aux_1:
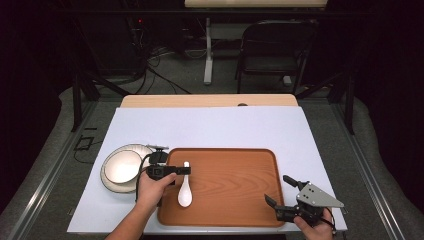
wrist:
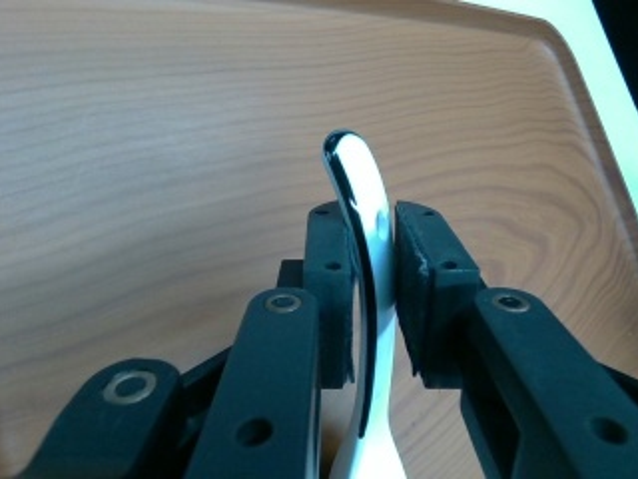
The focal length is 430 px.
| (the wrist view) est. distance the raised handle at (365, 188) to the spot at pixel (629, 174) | 14.7 in. |
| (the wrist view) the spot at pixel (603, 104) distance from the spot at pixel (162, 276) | 15.9 in. |
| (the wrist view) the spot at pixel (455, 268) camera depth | 3.1 in. |
